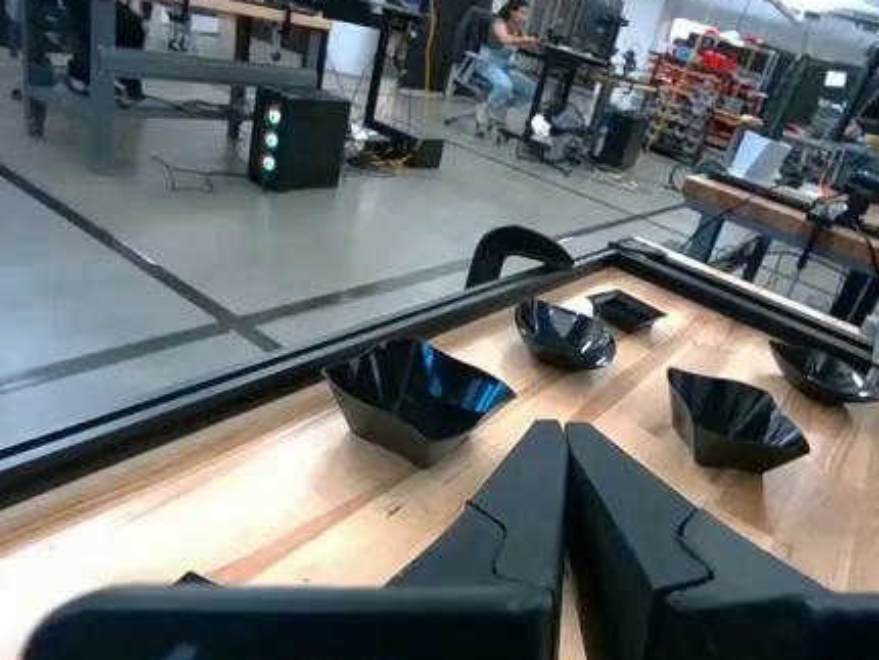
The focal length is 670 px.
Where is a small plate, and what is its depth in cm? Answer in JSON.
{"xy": [626, 313], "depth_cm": 64.2}
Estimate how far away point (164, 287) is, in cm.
224.2
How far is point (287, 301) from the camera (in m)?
2.393
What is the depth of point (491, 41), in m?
4.945
